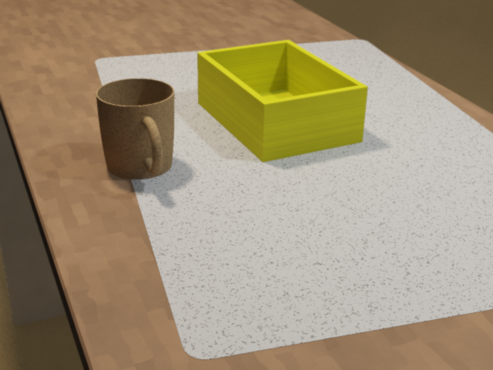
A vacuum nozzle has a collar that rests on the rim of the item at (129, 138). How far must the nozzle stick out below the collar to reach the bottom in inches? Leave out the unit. 3.0
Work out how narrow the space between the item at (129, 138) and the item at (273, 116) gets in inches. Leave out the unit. 3.2
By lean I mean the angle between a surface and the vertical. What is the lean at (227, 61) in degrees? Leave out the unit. 0
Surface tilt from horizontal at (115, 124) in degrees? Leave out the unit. 89
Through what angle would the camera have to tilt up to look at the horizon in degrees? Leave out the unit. 28
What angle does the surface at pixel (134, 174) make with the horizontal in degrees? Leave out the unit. 83
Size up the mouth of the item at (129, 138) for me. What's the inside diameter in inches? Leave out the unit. 2.9
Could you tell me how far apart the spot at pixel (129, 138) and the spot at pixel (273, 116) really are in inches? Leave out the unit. 6.0
